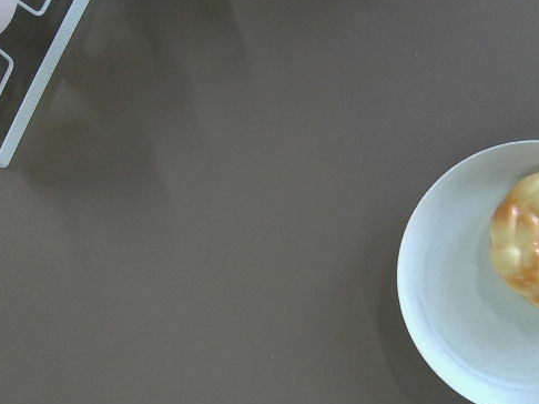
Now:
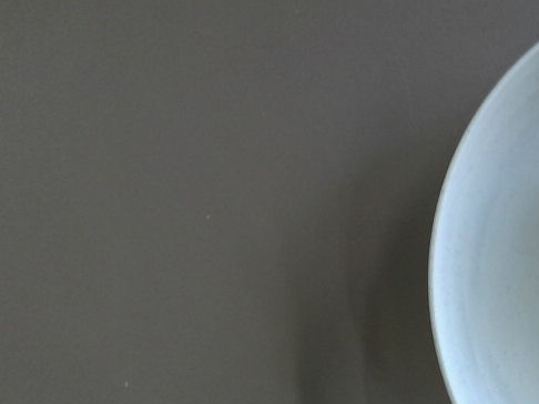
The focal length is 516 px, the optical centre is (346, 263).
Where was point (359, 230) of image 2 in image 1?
[361, 290]
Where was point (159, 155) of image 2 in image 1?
[259, 264]
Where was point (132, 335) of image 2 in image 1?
[255, 353]
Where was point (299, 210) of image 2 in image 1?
[330, 283]
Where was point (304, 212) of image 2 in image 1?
[332, 284]
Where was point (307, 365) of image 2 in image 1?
[342, 360]
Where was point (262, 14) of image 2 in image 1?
[301, 187]
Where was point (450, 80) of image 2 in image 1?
[399, 208]
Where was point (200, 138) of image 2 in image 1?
[278, 253]
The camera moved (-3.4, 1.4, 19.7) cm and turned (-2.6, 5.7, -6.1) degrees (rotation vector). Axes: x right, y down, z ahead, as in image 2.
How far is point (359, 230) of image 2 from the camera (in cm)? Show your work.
Same point in image 1: (361, 290)
Lens distortion: small
Corrected for the turn = (361, 290) rotated by (2.6, -5.7, 6.1) degrees = (308, 265)
Shift in x = 308 − 359 = -51 px
Pixels from centre = 308 − 346 = -38 px
Depth = (focal length × move right − pixels from centre × move ahead) ÷ shift = (516 × (-3.4) − (-38) × 19.7) ÷ (-51) = (-1754.4 − (-748.6)) ÷ (-51) = -1005.8 ÷ (-51) = 19.7 cm
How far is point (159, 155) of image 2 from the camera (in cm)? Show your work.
Same point in image 1: (259, 264)
Lens distortion: small
Corrected for the turn = (259, 264) rotated by (2.6, -5.7, 6.1) degrees = (207, 228)
Shift in y = 228 − 155 = 73 px
Pixels from centre = 228 − 263 = -35 px
Depth = (focal length × move down − pixels from centre × move ahead) ÷ shift = (516 × 1.4 − (-35) × 19.7) ÷ 73 = (722.4 − (-689.5)) ÷ 73 = 1411.9 ÷ 73 = 19.3 cm
